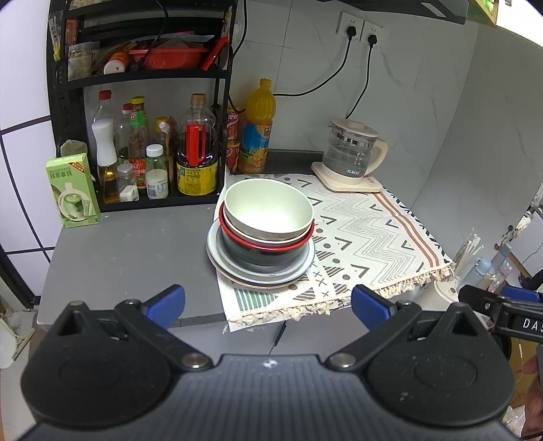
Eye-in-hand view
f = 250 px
Of the two, the surface at (107, 176) and the surface at (243, 250), the one nearest the camera is the surface at (243, 250).
Relative to the camera, the surface at (246, 36) is deeper than the surface at (72, 271) by 15 cm.
The surface at (266, 250) has a depth from the camera of 37 cm.
From the surface at (266, 250) to the surface at (107, 176) it is 41 cm.
The distance from the surface at (72, 271) to the surface at (243, 250) is 35 cm.
Out of the surface at (403, 221) and the surface at (179, 85), the one further from the camera is the surface at (403, 221).
